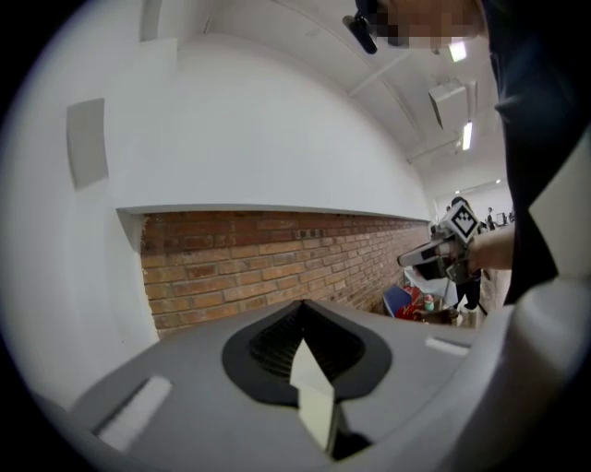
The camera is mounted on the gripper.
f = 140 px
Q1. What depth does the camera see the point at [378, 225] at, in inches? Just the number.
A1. 50.4

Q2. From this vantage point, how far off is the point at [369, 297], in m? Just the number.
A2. 1.041

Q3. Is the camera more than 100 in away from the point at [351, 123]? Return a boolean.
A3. false

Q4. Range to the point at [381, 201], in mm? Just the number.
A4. 1086

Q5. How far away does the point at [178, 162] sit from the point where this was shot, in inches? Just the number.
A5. 13.3

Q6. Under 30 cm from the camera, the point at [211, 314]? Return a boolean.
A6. false

